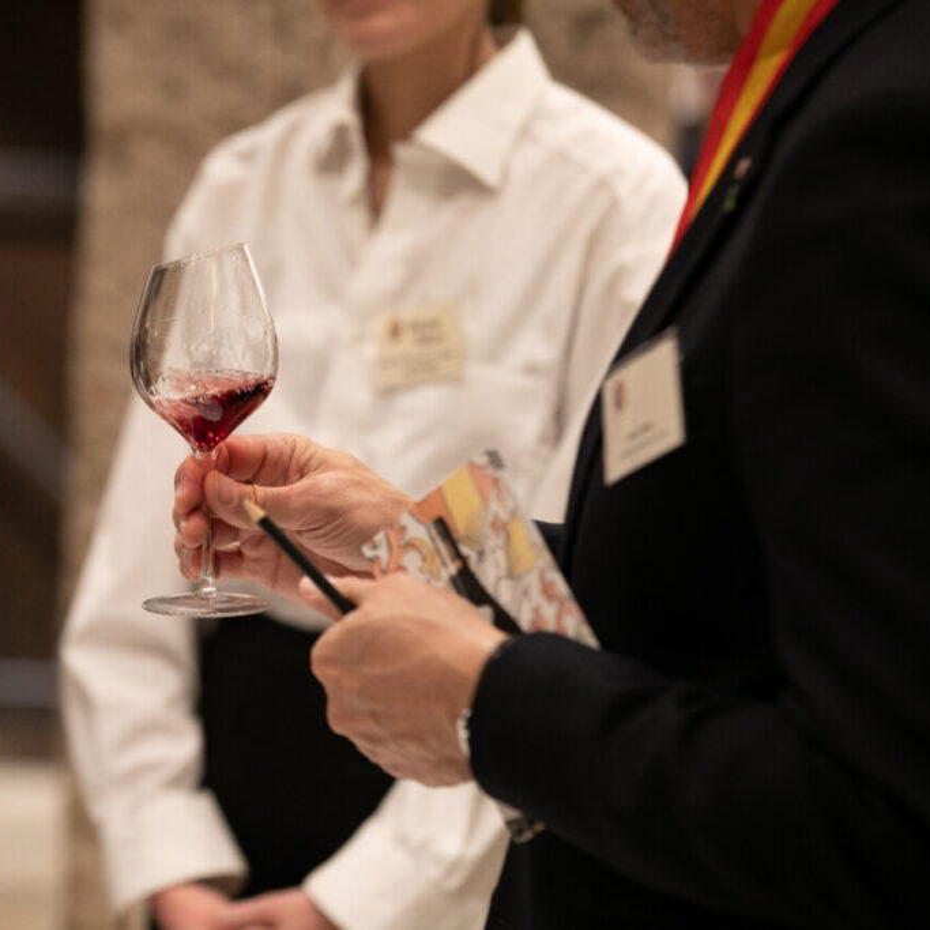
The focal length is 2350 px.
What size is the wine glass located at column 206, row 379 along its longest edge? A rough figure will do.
0.2 metres
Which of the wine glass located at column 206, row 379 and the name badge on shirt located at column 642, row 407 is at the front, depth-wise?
the name badge on shirt
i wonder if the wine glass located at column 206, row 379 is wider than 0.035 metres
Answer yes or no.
yes
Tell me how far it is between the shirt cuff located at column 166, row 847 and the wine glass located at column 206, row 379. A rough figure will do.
0.6 metres
